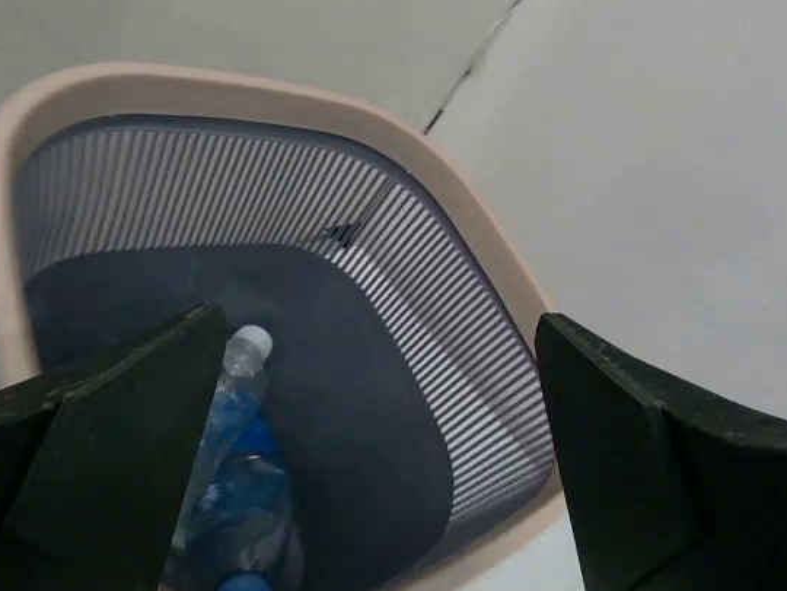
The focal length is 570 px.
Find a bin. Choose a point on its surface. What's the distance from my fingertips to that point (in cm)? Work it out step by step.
Where the fingertips would meet: at (377, 322), depth ≈ 14.9 cm
Bin: at (146, 193), depth ≈ 30.0 cm
Ahead = object depth − fingertip depth = 30.0 − 14.9 = 15.1 cm
Right of the fingertips ≈ -12.8 cm
Down from the fingertips ≈ -5.1 cm
Distance = √(ahead² + right² + down²) = √(15.1² + (-12.8)² + (-5.1)²) = 20.4 cm
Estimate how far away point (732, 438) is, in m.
0.066
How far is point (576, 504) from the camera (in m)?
0.115
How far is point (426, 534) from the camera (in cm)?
31.9
